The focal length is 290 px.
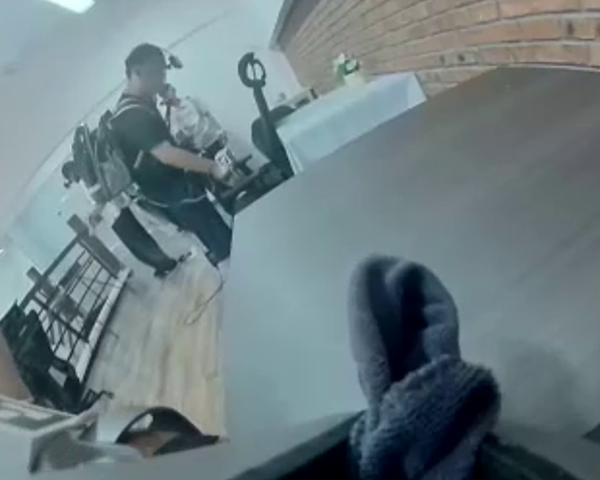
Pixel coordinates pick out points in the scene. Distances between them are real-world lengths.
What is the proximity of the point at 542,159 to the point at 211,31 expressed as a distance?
431.4cm

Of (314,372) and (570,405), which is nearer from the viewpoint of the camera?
(570,405)

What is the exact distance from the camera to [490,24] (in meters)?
0.569

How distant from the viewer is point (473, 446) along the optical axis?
0.207 feet

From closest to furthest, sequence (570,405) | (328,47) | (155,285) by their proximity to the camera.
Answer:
(570,405)
(328,47)
(155,285)

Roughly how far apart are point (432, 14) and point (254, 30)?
3.463 metres

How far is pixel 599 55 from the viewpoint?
325 mm

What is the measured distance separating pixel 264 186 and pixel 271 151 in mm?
216

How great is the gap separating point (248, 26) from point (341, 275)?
422.7cm

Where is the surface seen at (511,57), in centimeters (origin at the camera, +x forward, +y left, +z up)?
(56.0, -49.8, 50.1)

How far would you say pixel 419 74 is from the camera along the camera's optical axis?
105.6cm

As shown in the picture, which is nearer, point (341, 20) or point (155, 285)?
point (341, 20)

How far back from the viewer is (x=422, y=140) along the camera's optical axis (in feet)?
1.527

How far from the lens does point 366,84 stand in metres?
1.304

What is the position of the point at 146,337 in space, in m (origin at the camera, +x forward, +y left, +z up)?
(2.616, 1.432, -0.832)

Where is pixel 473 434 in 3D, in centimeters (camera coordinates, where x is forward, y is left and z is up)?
(6.5, -4.8, -6.0)

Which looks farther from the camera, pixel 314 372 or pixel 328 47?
pixel 328 47

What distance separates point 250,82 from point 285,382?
5.467 feet

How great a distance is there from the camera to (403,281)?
4.29 inches

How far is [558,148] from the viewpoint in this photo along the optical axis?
254 mm

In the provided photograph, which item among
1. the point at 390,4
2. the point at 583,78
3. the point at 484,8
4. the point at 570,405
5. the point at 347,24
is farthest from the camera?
the point at 347,24

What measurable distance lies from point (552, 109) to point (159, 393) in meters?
2.333

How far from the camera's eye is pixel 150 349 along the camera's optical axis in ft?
7.878
